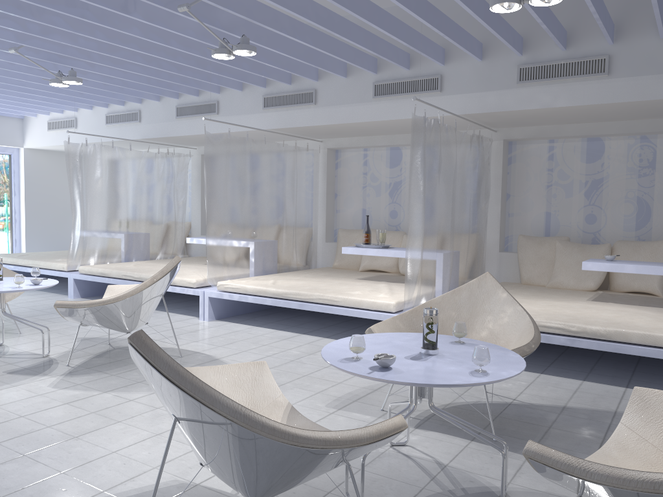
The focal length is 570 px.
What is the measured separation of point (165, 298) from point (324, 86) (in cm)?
317

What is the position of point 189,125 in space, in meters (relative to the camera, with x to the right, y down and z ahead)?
(-1.75, -1.52, 7.07)

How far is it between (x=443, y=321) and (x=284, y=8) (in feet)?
7.55

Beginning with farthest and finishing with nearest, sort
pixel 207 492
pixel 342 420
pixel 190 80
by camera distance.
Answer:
pixel 190 80 → pixel 342 420 → pixel 207 492

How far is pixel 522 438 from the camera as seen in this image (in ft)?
9.40

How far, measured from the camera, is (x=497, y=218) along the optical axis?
6060mm

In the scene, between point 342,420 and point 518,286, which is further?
point 518,286

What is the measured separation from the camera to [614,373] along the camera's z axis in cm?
406

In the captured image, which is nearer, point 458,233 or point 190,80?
point 458,233

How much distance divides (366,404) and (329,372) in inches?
26.3

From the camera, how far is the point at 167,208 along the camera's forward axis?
7.99 metres

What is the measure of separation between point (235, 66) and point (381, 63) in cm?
140

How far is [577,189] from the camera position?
19.1ft

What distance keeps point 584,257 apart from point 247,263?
133 inches

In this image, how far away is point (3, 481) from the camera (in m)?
2.32

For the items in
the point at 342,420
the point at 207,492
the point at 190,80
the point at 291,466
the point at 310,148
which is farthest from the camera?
the point at 310,148

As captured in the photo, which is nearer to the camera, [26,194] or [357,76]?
[357,76]

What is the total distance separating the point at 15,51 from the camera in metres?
4.90

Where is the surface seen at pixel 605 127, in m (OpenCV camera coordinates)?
(2.60, -1.15, 5.46)

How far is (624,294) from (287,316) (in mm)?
3228

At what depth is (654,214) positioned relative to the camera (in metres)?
5.45

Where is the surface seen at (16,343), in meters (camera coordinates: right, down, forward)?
(-2.52, 0.76, 4.59)

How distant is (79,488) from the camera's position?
2.27 metres
